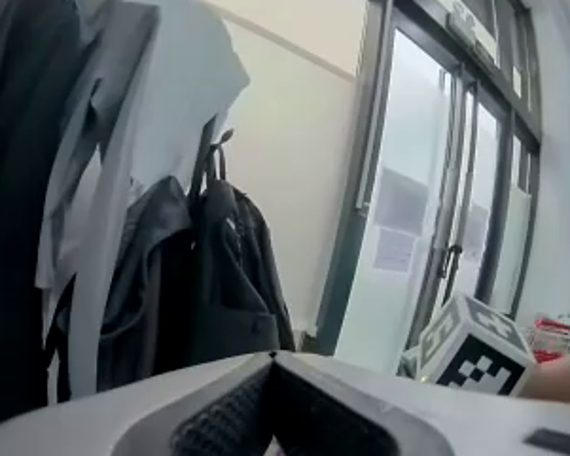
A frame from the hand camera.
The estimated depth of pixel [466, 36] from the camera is one hundred fifty-five centimetres.
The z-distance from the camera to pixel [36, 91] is twenty-six centimetres.
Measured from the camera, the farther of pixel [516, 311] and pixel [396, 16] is pixel [516, 311].
